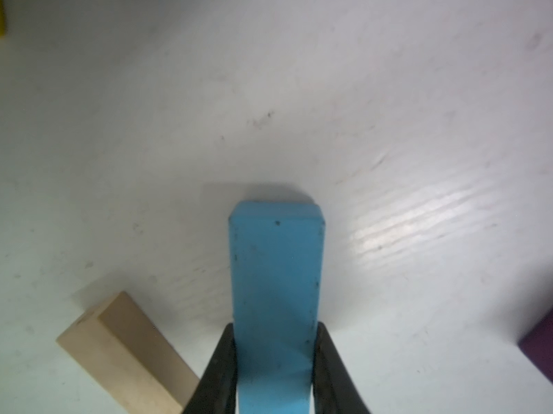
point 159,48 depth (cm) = 7
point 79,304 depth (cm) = 10
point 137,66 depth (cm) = 7
